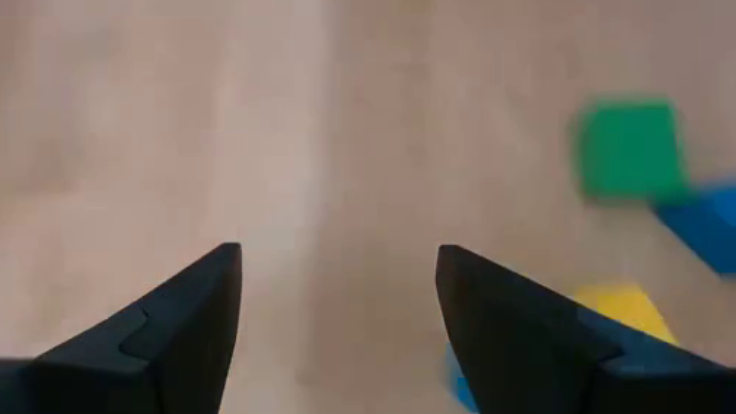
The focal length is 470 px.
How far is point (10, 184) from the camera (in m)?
0.207
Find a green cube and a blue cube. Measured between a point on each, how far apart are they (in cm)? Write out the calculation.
Green cube: at (630, 158), depth ≈ 17.2 cm
Blue cube: at (713, 220), depth ≈ 16.8 cm
Offset in the image plane ≈ 3.5 cm
Depth offset = 17.2 - 16.8 = 0.4 cm
Straight-line distance = √(offset in the image plane² + depth offset²) = √(3.5² + 0.4²) = 3.5 cm
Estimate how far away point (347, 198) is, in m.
0.198
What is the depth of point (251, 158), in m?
0.203
